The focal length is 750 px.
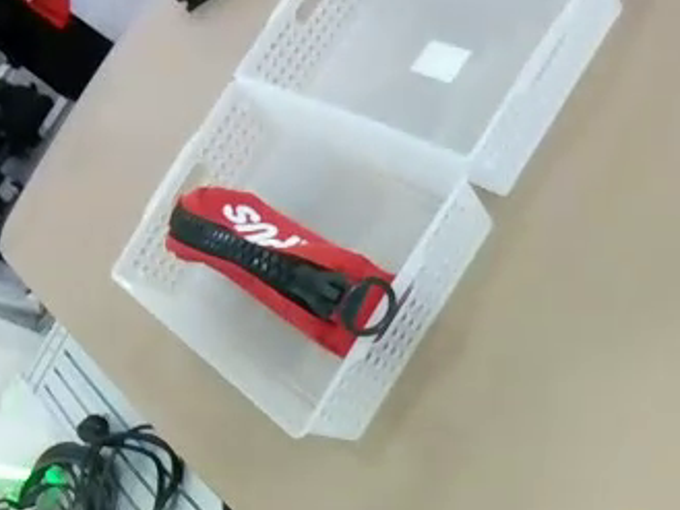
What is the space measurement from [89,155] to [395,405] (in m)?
0.59

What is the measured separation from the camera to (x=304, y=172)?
2.242 ft

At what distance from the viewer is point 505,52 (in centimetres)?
60.9

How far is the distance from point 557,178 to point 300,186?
0.794ft

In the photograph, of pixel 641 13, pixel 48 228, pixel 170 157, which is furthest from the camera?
pixel 48 228

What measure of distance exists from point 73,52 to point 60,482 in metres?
1.44

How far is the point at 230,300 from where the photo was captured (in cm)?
67.2

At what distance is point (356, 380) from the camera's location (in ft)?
1.62

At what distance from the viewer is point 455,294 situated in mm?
542

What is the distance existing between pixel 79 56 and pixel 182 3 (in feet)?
3.91

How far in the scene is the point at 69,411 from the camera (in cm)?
97.2

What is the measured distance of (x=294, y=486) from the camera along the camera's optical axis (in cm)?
55.4

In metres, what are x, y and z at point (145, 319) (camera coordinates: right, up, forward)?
(-0.194, -0.061, 0.732)

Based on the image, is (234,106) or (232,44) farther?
(232,44)

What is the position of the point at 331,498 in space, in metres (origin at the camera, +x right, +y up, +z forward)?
(-0.007, -0.178, 0.531)

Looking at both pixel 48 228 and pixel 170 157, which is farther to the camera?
pixel 48 228

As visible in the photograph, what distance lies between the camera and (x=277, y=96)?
63.2 cm

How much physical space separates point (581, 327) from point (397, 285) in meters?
0.12

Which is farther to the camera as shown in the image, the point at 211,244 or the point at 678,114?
the point at 211,244

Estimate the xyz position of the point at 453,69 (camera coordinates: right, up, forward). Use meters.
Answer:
(0.096, 0.162, 0.634)

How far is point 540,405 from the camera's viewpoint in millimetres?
470

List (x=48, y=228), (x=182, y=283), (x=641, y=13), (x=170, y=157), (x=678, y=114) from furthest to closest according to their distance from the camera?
1. (x=48, y=228)
2. (x=170, y=157)
3. (x=182, y=283)
4. (x=641, y=13)
5. (x=678, y=114)

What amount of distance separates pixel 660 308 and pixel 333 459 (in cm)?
25.9
